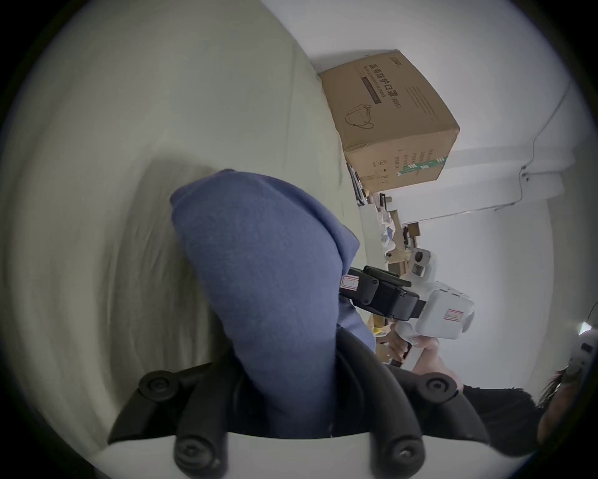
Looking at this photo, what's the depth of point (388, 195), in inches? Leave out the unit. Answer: 104.4
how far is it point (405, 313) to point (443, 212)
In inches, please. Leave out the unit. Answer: 127.7
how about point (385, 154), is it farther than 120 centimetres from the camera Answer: no
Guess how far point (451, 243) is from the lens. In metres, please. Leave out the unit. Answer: 2.277
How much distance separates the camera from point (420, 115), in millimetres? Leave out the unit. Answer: 458
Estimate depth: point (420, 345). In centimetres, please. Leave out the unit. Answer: 18.1
